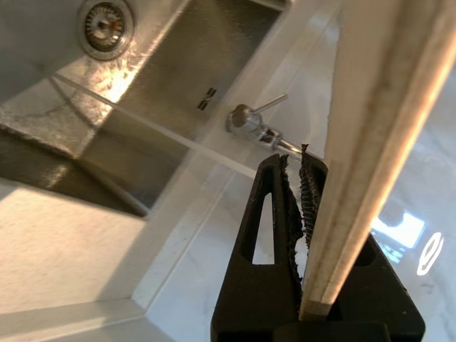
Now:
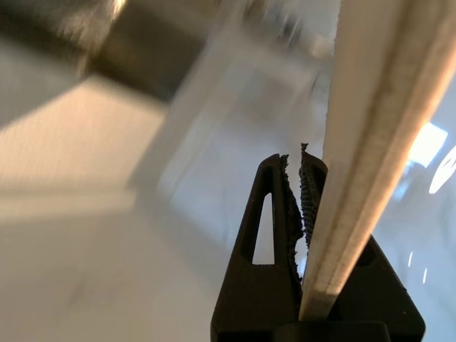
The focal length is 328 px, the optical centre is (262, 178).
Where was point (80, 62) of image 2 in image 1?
[59, 167]
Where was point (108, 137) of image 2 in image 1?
[80, 249]
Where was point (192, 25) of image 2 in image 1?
[177, 131]
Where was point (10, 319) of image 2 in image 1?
out of view
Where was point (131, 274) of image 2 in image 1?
out of view
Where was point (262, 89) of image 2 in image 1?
[246, 190]
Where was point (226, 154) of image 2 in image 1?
[209, 258]
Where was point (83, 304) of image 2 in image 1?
out of view
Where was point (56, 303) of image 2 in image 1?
out of view
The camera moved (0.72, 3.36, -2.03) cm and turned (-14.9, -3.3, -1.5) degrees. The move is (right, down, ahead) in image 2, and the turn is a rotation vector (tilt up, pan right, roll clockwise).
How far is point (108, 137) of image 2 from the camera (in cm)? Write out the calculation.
In image 1: (80, 249)
Lens distortion: small
With the camera's turn undone = (80, 249) rotated by (14.9, 3.3, 1.5) degrees = (107, 158)
Shift in y = 158 − 137 = 21 px
Pixels from centre = 158 − 178 = -20 px
Depth = (focal length × move down − pixels from centre × move ahead) / shift = (328 × 3.36 − (-20) × (-2.03)) / 21 = (1102.08 − 40.6) / 21 = 1061.48 / 21 = 50.5 cm
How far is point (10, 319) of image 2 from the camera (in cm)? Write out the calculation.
In image 1: out of view, so can't triangulate
Depth ≈ 27.6 cm
